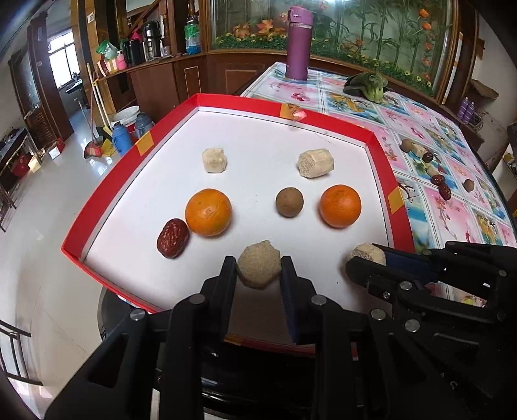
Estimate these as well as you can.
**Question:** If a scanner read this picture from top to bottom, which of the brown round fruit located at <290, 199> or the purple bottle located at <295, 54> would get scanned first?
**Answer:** The purple bottle

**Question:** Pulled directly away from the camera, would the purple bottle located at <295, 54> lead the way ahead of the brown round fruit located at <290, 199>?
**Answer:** Yes

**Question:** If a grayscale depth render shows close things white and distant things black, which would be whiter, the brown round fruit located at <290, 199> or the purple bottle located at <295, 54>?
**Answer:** The brown round fruit

